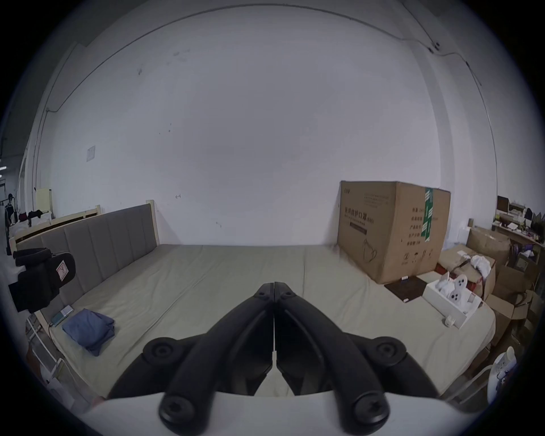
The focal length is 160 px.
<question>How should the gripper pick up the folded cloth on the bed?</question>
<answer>It should pinch the cloth gently through its folded layers and lift it slowly so that it does not unfold.</answer>
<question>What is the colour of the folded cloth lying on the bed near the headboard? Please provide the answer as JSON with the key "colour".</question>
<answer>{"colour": "blue"}</answer>
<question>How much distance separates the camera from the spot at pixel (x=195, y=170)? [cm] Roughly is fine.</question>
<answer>approximately 109 cm</answer>
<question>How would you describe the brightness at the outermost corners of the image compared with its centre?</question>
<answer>Much darker, nearly black.</answer>
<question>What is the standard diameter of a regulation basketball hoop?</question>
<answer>A regulation basketball hoop has an inside diameter of 18 inches, or about 46 centimetres.</answer>
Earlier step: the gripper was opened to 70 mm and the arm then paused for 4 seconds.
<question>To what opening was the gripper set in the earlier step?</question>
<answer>70 mm</answer>
